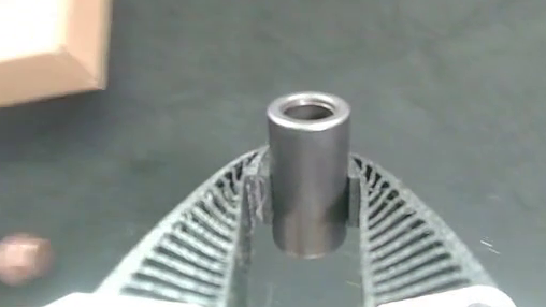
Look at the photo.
The range from the camera to the upright dark sleeve @ [309, 143] is 110 millimeters.
Tip to tip, the upright dark sleeve @ [309, 143] measures about 41 millimeters.
The true width of the upright dark sleeve @ [309, 143] is 18 millimeters.
